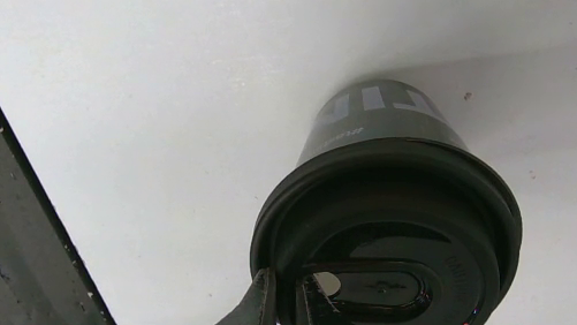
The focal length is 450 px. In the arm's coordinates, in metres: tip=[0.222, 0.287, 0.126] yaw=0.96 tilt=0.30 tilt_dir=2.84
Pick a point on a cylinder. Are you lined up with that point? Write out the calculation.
Cylinder: pixel (404, 227)
Where the gripper would land: (308, 138)
Gap right in the picture ≈ 0.035 m
Gap up in the picture ≈ 0.021 m (as if seen from straight overhead; perspective puts the point's pixel below the landing spot)
Picture right, in the arm's axes = (cos(yaw), sin(yaw)) = (cos(0.96), sin(0.96)) = (0.574, 0.819)
Picture up, in the arm's axes = (-sin(yaw), cos(yaw)) = (-0.819, 0.574)
Move = gap right × picture right + gap up × picture up = 0.035 × (0.574, 0.819) + 0.021 × (-0.819, 0.574) = (0.003, 0.041) m
Goal = tip + move = (0.222, 0.287) + (0.003, 0.041) = (0.225, 0.328) m
Length of the move = √(0.003² + 0.041²) = 0.041 m
Lined up (within 0.02 m)? 0.041 ≥ 0.02, so no
